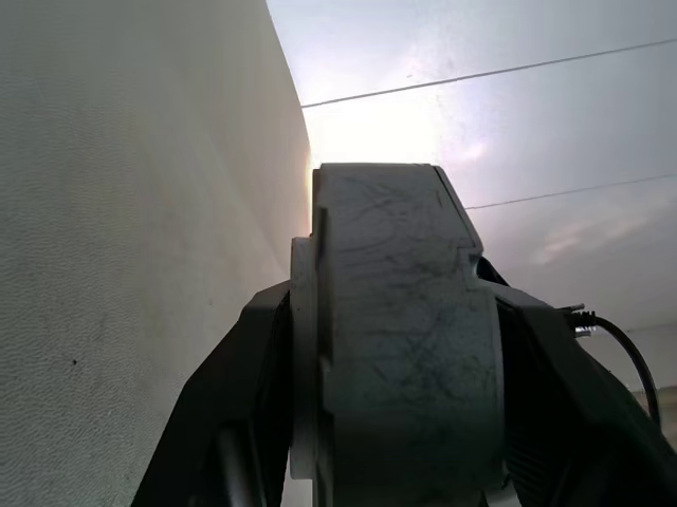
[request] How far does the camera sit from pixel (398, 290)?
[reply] 74mm
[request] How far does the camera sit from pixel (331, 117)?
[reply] 789mm
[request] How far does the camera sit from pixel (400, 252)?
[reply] 80mm
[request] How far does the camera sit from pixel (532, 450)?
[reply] 70mm
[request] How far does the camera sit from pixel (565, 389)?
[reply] 62mm
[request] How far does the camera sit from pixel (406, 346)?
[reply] 69mm
